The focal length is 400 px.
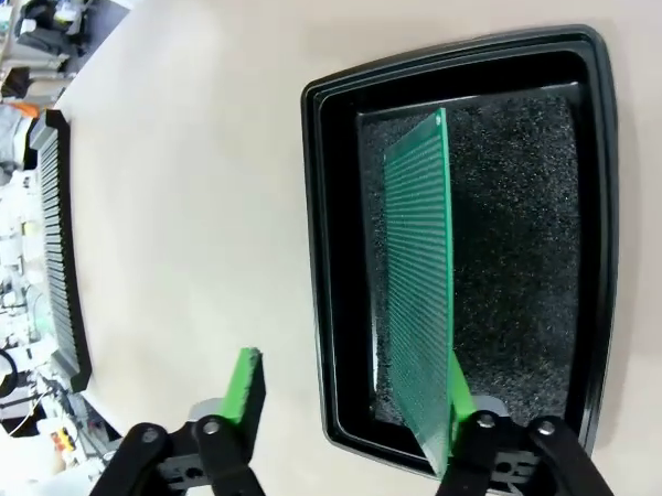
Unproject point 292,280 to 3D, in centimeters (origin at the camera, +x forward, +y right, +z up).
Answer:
(24.4, -2.4, -2.0)

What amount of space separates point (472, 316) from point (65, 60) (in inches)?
187.94

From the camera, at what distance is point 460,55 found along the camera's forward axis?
0.441 feet

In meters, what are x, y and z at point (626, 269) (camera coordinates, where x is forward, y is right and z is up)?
(0.129, 0.119, -0.008)

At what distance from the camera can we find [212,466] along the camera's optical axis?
8.3cm

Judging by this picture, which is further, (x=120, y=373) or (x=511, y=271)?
(x=120, y=373)

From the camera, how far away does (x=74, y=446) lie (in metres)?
1.566

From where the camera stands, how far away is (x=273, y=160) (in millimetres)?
243

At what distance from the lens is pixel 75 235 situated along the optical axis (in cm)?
54.5

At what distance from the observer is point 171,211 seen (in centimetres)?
33.0

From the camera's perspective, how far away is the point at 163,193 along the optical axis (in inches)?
13.24

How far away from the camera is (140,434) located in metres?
0.093

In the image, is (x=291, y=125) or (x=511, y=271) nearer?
(x=511, y=271)

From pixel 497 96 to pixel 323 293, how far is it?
12.1cm

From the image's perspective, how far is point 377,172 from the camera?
0.187 meters

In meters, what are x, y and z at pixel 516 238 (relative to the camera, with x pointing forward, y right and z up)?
(0.148, 0.075, 0.004)

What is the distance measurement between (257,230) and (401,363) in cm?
13.6

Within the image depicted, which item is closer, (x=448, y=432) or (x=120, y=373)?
(x=448, y=432)

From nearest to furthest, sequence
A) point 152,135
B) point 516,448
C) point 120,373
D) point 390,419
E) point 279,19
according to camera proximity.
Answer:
point 516,448 → point 390,419 → point 279,19 → point 152,135 → point 120,373

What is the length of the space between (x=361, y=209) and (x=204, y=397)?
0.246 metres

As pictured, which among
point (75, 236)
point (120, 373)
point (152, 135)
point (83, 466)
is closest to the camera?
point (152, 135)

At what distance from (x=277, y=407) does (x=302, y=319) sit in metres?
0.079

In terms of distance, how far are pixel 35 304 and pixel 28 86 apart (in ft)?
8.770
